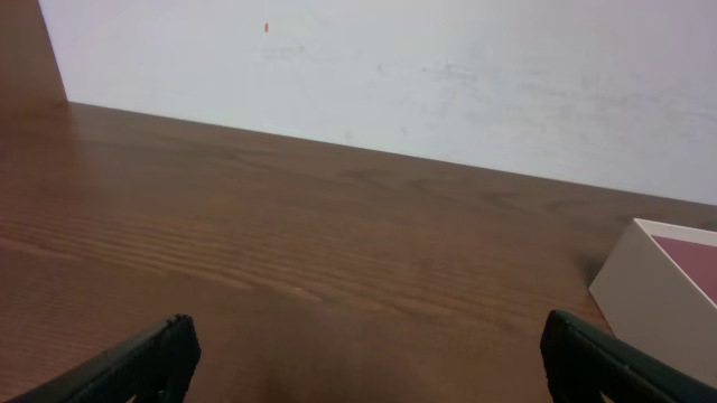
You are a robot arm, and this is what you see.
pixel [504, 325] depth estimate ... 12.8 inches
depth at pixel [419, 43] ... 20.7 inches
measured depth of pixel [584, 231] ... 19.0 inches
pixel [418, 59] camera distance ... 21.2 inches
